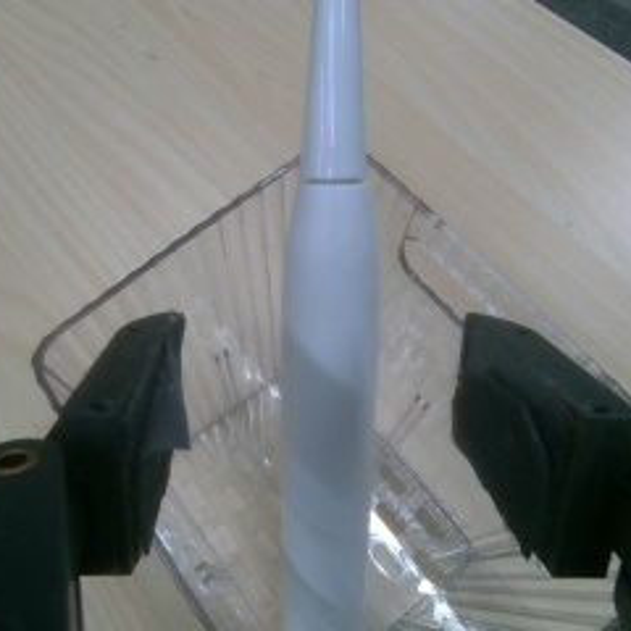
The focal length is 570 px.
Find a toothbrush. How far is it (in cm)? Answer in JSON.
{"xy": [332, 230], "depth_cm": 12.5}
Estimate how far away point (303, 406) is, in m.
0.135
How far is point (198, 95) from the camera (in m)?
0.303
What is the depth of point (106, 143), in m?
0.289
